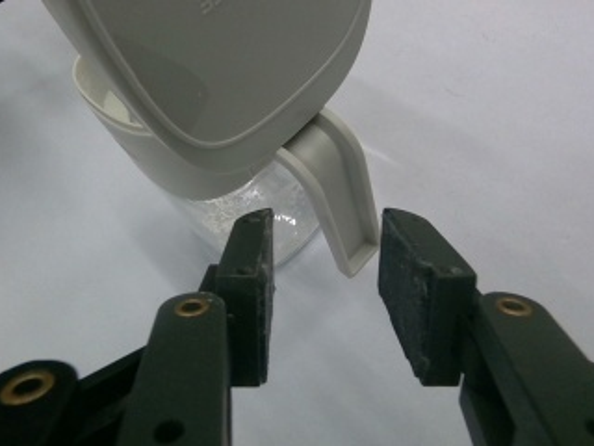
<question>Tell me: the spot at <158, 329> or the spot at <64, 73>, which is nearer the camera?</question>
<answer>The spot at <158, 329>, it seems.</answer>
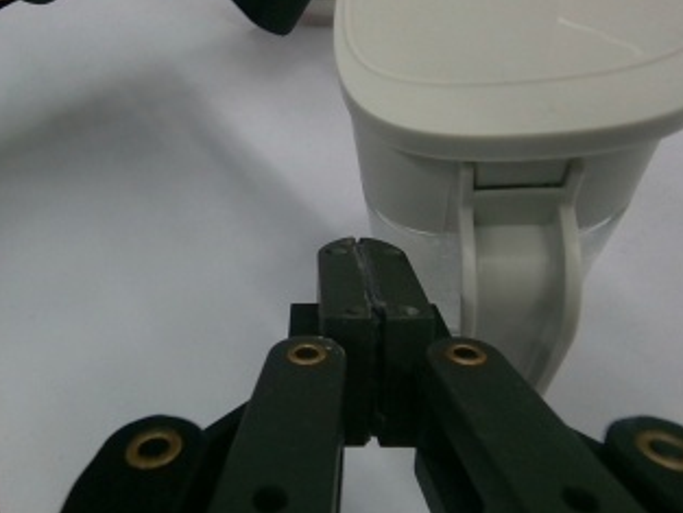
<question>Tell me: the spot at <29, 280> or the spot at <84, 33>, which is nearer the camera?</question>
<answer>The spot at <29, 280>, it seems.</answer>
